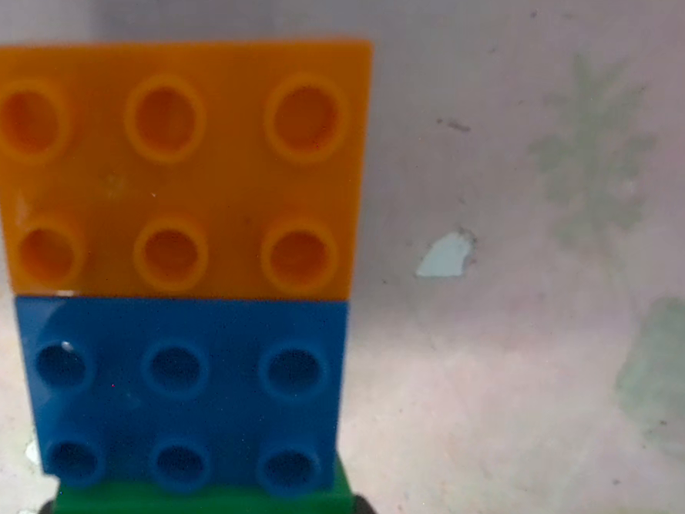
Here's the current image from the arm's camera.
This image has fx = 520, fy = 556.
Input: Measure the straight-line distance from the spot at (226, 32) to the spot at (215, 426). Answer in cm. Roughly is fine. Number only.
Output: 6
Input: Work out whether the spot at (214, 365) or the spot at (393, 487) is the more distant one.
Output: spot at (393, 487)
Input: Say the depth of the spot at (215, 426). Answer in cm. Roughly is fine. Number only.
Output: 7
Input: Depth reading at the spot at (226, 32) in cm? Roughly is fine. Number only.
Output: 9
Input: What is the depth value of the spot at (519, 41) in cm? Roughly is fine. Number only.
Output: 10
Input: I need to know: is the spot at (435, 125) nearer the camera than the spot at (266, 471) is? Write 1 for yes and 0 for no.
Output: 0
